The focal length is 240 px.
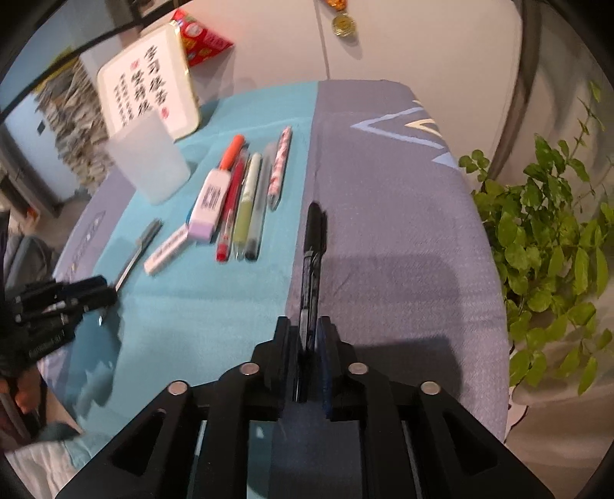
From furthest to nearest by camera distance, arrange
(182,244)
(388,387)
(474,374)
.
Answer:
(182,244) → (474,374) → (388,387)

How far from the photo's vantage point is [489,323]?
0.114 metres

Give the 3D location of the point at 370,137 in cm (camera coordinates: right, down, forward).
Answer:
(7.1, -13.4, 22.5)

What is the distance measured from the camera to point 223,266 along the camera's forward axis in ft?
0.560

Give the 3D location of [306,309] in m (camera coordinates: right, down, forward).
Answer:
(0.000, 0.028, 0.137)

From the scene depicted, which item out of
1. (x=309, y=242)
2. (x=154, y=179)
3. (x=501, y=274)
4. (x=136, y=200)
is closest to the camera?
(x=309, y=242)

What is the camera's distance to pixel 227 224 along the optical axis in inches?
7.31

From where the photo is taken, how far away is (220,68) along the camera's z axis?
469 mm

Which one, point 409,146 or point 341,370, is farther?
point 409,146

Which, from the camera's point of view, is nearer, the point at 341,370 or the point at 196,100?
the point at 341,370

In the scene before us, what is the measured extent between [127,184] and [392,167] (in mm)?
381

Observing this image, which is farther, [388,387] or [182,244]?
[182,244]

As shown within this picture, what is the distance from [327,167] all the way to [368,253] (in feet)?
0.330

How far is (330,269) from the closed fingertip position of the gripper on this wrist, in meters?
0.043

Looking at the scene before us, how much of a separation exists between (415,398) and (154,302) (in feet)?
0.627

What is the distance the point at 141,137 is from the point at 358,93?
0.311 metres

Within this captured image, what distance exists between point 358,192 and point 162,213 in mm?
205

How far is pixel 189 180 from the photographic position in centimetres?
24.4

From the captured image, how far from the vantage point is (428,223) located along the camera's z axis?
0.160 metres

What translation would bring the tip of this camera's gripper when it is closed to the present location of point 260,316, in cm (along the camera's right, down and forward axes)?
(-3.0, -0.2, 1.7)

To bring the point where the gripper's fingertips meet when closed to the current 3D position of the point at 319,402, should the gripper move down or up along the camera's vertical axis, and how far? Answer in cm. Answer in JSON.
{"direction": "down", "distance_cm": 4.0}

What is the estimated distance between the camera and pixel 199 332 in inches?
5.76

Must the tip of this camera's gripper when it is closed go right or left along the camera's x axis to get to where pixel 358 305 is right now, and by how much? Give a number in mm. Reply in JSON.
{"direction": "right", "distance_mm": 31}

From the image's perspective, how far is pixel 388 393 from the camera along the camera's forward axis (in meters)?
0.062

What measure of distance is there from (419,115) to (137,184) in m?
0.353

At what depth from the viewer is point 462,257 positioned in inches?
5.56

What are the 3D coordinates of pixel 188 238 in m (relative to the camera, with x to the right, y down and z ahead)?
(-0.100, -0.020, 0.185)
